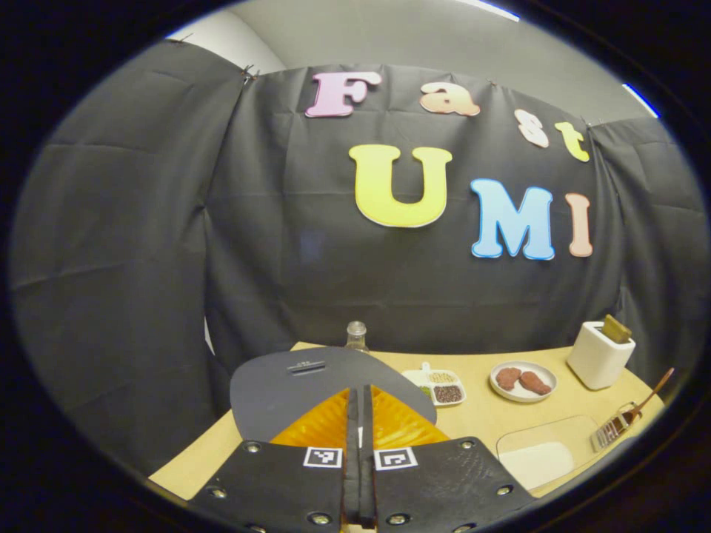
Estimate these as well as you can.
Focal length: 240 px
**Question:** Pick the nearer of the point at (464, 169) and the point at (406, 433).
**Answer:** point at (406, 433)

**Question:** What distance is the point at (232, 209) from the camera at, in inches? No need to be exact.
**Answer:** 30

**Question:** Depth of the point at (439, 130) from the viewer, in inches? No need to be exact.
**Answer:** 28

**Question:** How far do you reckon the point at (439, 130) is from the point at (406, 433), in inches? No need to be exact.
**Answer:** 38

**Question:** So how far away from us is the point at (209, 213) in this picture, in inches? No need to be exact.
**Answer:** 31

